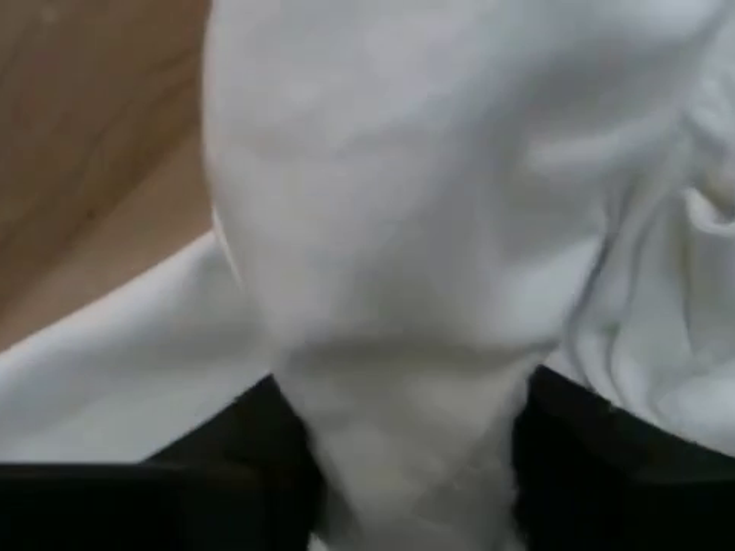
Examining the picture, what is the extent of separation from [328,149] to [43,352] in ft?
0.249

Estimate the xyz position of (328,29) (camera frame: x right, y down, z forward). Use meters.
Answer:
(-0.005, -0.033, 0.066)

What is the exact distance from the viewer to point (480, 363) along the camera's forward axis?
0.260 ft

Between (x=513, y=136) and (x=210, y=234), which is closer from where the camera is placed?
(x=513, y=136)

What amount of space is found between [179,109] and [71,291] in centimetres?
4.3

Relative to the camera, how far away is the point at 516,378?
0.082m

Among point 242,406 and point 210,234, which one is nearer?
point 242,406

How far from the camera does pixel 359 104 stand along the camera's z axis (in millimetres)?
68

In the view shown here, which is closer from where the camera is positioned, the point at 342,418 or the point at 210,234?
the point at 342,418

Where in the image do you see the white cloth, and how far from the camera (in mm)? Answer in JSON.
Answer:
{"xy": [400, 368], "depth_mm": 75}

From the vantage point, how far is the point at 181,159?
0.095 meters

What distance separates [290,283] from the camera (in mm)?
73

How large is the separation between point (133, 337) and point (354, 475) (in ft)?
0.188

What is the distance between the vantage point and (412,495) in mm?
78

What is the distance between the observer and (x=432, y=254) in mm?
72

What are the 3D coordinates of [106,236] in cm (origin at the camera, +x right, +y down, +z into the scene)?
(-5.1, -0.8, 9.6)

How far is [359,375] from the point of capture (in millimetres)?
75

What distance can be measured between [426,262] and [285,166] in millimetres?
24
